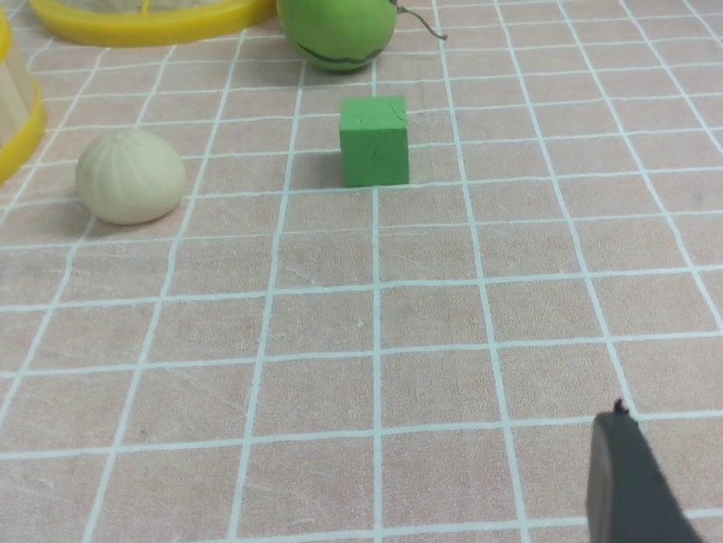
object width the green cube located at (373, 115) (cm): 3.5
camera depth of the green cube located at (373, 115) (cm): 37.1
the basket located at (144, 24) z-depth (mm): 509
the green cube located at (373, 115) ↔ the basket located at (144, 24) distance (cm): 24.2
